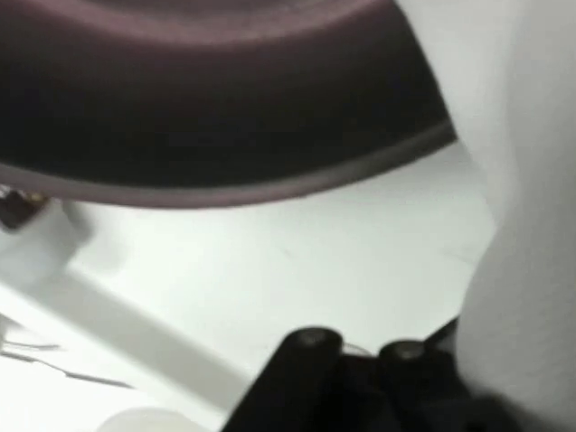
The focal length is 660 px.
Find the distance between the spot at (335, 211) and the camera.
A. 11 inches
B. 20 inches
A
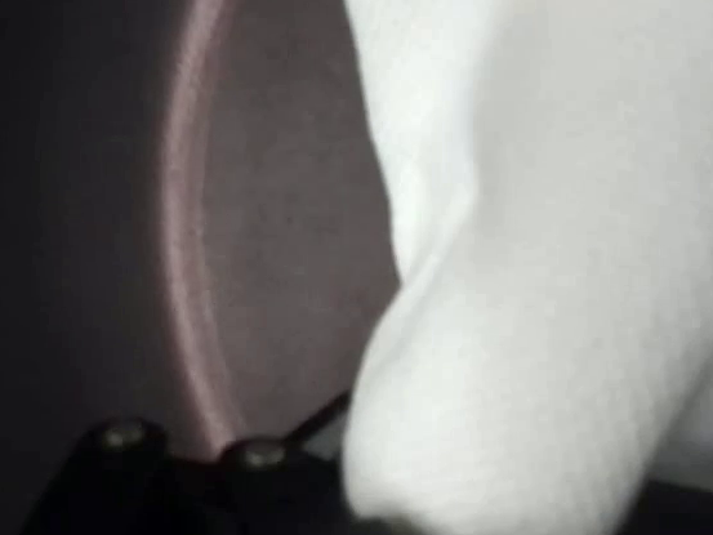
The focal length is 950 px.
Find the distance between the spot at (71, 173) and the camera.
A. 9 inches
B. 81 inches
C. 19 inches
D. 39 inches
A
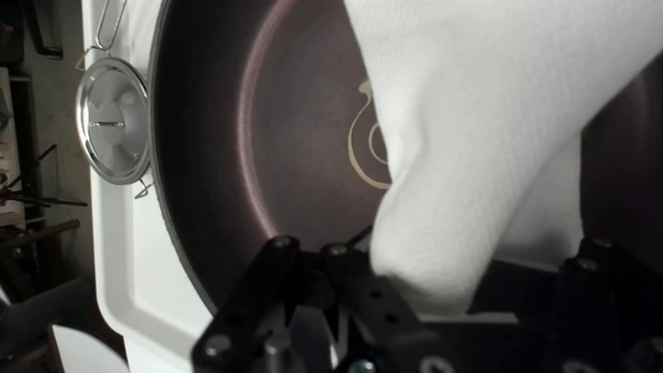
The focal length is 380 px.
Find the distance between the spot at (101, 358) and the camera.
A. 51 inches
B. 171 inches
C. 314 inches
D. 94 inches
A
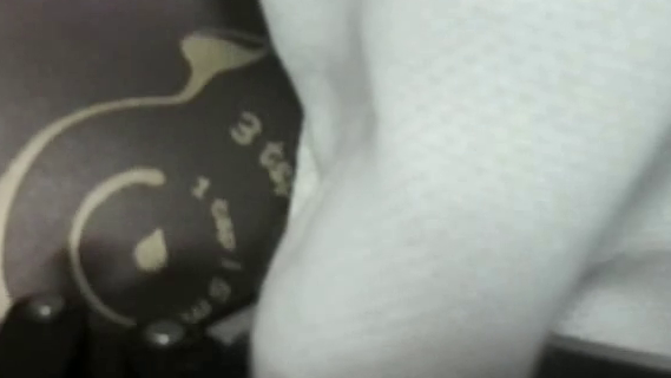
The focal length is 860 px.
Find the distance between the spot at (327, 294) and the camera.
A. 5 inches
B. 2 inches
A
